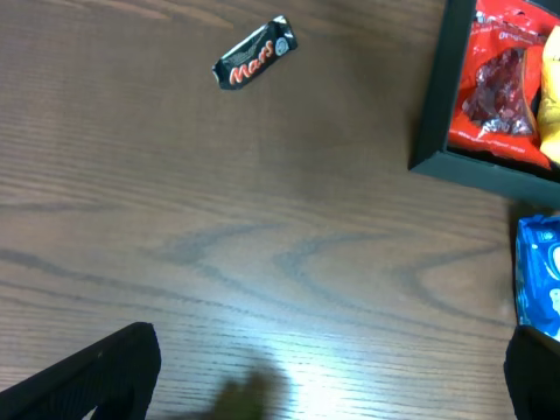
Q: Let's figure out how wide the small sweet at (x=268, y=44) is. Give it in centimeters. Format: JSON
A: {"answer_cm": 3.1}
Q: The small sweet at (x=268, y=44), length end to end in centimeters? Format: JSON
A: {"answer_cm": 8.2}
Q: What is the distance between the camera and the blue Oreo pack in centimeters? Format: JSON
A: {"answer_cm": 32.3}
Q: distance camera the small sweet at (x=268, y=44)
Give it in centimeters. Format: JSON
A: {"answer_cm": 33.5}
